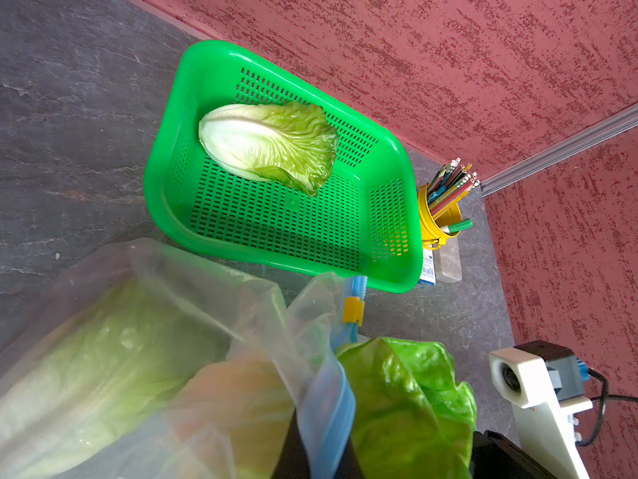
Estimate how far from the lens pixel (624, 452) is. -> 21.2 in
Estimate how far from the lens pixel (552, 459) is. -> 7.5 in
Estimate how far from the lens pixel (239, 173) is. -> 15.0 in
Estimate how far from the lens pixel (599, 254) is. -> 24.4 in
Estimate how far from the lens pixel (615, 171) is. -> 24.5 in
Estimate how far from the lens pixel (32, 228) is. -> 10.5 in
